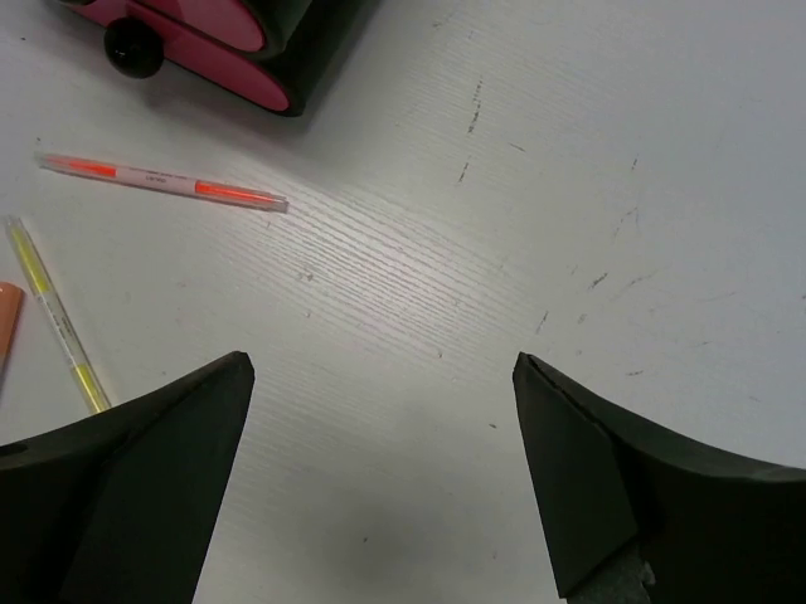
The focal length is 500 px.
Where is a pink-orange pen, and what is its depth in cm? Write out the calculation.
Location: (98, 170)
Edges: (37, 159), (287, 205)
Apparent span = sqrt((287 - 37)^2 + (205 - 159)^2) = 254 px
True span: about 15.4 cm
Distance from the camera = focal length * true span / apparent span = 500 * 15.4 / 254 = 30.3 cm
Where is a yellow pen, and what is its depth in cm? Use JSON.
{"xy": [29, 258], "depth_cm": 28.8}
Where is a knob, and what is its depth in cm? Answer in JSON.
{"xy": [132, 44], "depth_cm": 26.6}
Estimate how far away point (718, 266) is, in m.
0.308
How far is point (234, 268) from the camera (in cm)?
29.6
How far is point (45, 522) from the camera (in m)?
0.064
